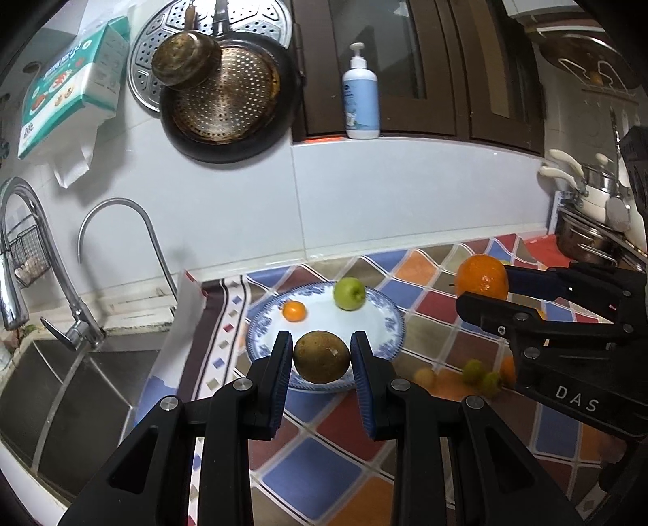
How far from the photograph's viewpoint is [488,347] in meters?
0.273

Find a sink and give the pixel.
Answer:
(61, 389)

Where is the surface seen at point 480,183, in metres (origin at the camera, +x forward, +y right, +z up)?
(0.433, 0.347, 0.199)

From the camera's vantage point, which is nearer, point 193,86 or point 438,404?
point 438,404

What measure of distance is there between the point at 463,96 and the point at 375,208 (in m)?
0.369

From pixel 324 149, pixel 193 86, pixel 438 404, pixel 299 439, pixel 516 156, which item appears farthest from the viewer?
pixel 516 156

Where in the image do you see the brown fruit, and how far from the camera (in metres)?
(321,356), 0.106 metres

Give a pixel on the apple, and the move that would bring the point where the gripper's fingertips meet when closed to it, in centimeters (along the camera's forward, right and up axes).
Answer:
[349,293], offset (22.6, 4.1, 0.7)

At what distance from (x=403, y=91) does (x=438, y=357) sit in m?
0.500

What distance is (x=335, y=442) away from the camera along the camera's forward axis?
0.203 metres

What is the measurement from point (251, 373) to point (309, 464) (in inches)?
6.72

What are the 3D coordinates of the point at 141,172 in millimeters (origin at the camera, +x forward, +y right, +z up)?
(326, -314, 180)

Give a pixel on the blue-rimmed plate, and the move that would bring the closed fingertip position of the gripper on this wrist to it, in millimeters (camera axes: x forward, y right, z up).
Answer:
[389, 324], offset (198, 94, -33)

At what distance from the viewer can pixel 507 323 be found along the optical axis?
98mm

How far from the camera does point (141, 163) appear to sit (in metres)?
0.317

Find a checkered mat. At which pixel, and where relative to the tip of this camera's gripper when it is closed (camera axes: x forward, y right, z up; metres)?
(438, 336), offset (0.179, 0.162, -0.050)

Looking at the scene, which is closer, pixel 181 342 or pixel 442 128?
pixel 181 342

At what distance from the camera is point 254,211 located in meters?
0.402

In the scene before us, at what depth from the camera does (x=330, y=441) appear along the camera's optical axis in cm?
20.4

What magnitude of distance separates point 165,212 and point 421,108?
544 mm

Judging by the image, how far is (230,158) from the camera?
0.338 metres

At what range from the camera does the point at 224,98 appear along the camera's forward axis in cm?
26.5
